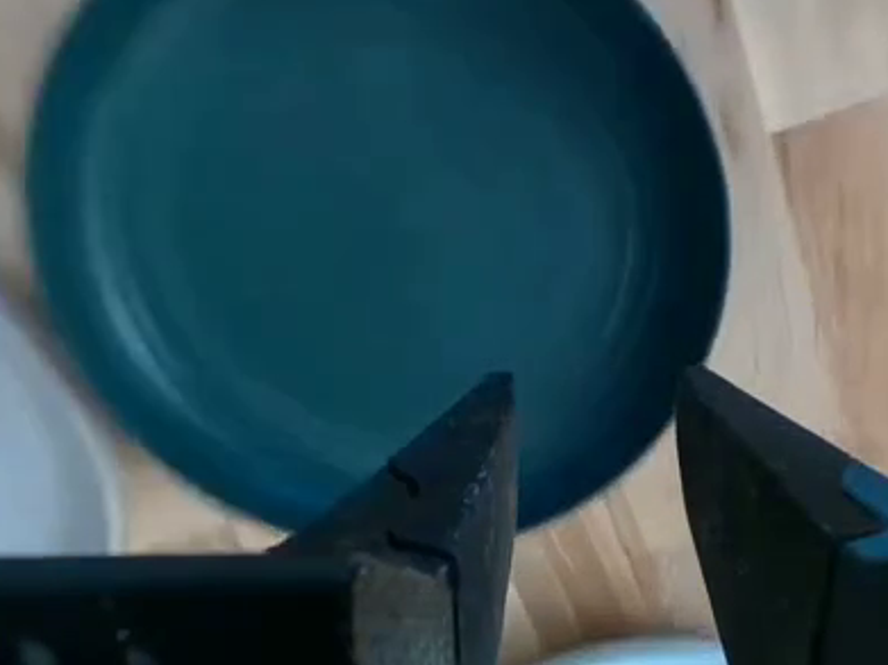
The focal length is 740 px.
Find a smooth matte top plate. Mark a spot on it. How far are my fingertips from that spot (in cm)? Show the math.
Where the fingertips would meet: pixel (602, 402), depth ≈ 10.9 cm
Smooth matte top plate: pixel (375, 173), depth ≈ 22.3 cm
Forward = object depth - fingertip depth = 22.3 - 10.9 = 11.4 cm
Right of the fingertips ≈ -5.7 cm
Down from the fingertips ≈ -4.9 cm
Total distance = √(forward² + right² + down²) = √(11.4² + (-5.7)² + (-4.9)²) = 13.7 cm
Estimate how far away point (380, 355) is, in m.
0.243
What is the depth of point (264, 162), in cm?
22.2
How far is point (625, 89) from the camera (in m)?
0.203
